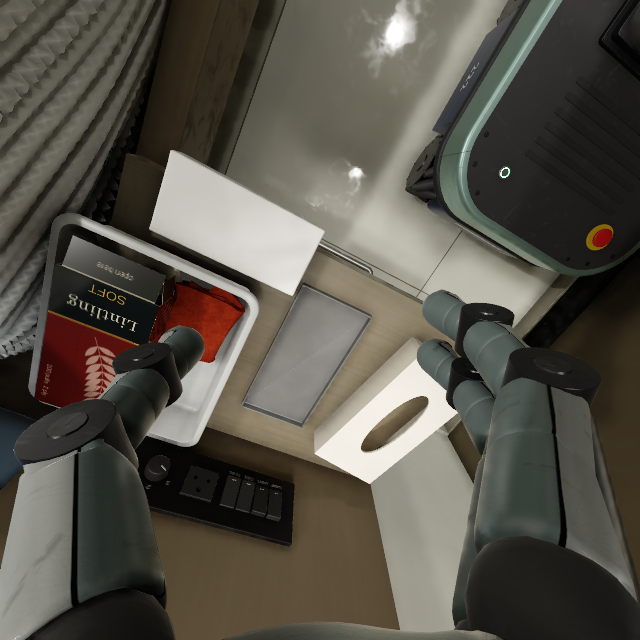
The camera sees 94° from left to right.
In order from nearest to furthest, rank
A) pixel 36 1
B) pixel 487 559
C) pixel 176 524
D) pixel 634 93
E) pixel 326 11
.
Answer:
pixel 487 559, pixel 36 1, pixel 176 524, pixel 634 93, pixel 326 11

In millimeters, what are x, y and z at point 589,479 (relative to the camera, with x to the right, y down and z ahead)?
(42, 25, 47)

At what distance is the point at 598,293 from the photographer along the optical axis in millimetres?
819

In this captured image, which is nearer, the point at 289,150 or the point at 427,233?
the point at 289,150

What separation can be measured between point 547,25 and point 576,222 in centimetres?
30.7

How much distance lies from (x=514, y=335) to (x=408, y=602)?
598 mm

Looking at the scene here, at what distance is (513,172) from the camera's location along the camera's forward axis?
506 mm

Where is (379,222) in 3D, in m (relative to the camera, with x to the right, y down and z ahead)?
(0.155, -0.254, 0.773)

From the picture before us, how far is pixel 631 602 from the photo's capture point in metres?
0.03

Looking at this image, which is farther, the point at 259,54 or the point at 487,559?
the point at 259,54

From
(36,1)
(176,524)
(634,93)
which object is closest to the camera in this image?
(36,1)

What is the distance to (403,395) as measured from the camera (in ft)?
1.48

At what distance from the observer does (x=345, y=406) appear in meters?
0.50

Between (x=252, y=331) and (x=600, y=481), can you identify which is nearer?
(x=600, y=481)

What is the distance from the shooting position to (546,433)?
51mm

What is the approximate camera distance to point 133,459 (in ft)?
0.27

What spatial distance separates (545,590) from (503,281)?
973mm

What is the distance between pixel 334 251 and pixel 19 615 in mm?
503

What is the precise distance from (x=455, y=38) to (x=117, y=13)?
0.66 m

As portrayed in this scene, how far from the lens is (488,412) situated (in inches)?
3.56

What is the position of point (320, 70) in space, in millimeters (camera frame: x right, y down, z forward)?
(1, -536, 638)

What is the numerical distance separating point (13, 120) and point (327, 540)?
24.42 inches

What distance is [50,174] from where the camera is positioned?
30.2cm
